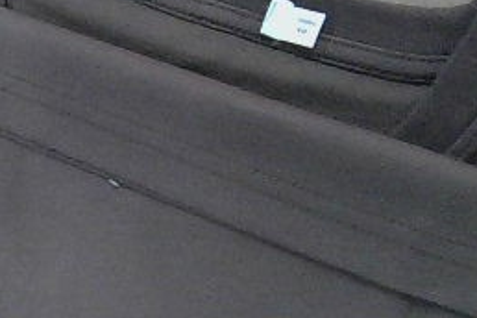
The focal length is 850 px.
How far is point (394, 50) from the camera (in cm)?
26.8
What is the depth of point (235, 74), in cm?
28.4
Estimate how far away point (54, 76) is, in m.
0.299
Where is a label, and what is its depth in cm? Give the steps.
Position in the image: (296, 24)
Edge pixels: (267, 13), (319, 34)
Size in pixels = √((319 - 267)² + (34 - 13)²) = 56 px
Real size ≈ 1.8 cm
Distance from the camera = focal length · real size / size in pixels = 850 · 1.8 / 56 = 27.3 cm
